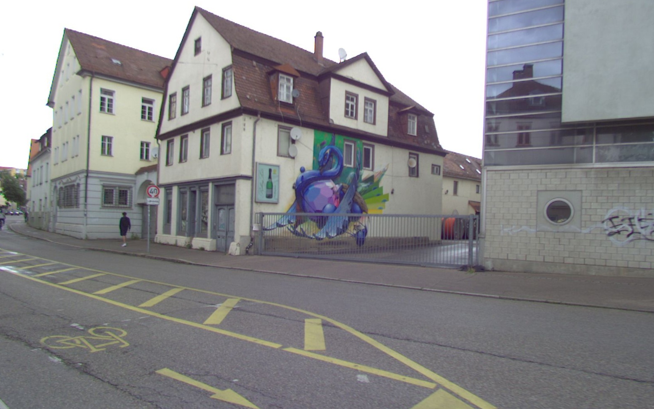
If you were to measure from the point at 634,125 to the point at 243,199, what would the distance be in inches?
602

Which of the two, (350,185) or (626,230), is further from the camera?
(350,185)

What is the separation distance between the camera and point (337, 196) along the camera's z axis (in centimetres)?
2336

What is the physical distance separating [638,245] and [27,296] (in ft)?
55.1

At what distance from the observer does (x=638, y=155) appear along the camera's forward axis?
13.1m

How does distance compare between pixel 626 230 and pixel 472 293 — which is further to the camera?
pixel 626 230

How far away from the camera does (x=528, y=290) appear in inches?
422

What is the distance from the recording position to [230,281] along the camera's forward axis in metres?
12.1

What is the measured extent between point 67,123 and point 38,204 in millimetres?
14649

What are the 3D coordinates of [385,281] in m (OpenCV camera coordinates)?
(1.77, 2.28, 12.60)

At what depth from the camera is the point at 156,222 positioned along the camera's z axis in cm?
3120

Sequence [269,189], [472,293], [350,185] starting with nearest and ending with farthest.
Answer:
[472,293]
[269,189]
[350,185]

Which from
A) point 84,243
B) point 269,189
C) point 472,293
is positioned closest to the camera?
point 472,293

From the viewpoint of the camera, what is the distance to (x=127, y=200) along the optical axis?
117 ft

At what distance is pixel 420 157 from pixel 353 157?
6.27 metres

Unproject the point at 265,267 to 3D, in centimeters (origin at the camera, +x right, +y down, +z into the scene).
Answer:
(-241, 241, 1646)

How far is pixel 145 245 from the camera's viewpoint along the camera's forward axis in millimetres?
27047

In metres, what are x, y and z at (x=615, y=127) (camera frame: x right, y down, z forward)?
(9.38, -2.43, 13.52)

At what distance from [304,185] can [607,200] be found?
1340 cm

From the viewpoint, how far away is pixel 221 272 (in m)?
15.2

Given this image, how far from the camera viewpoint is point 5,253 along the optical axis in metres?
20.6

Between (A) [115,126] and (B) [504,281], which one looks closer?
(B) [504,281]

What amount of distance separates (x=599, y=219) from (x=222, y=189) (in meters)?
16.4
